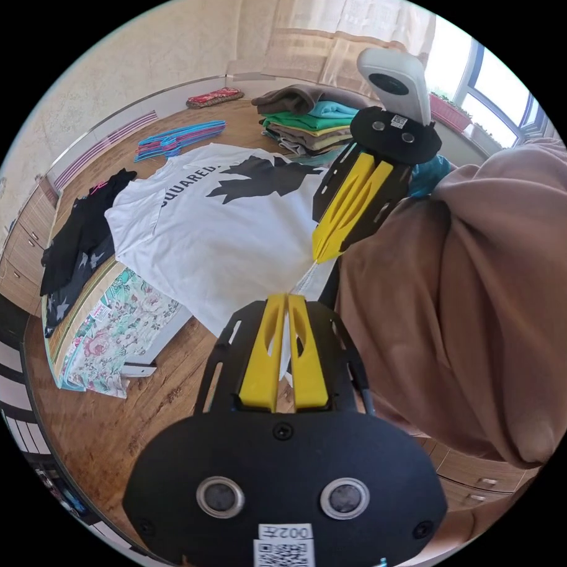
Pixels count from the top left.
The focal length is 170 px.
The real-world distance between the spot at pixel [441, 357] and the spot at pixel [181, 195] is approximately 65 centimetres.
The camera depth at the spot at pixel [161, 410] is 69 centimetres.
The z-distance from the camera to the spot at pixel [441, 357] is 11 centimetres.
The estimated depth of the spot at pixel [255, 403] from the camera is 6 centimetres.
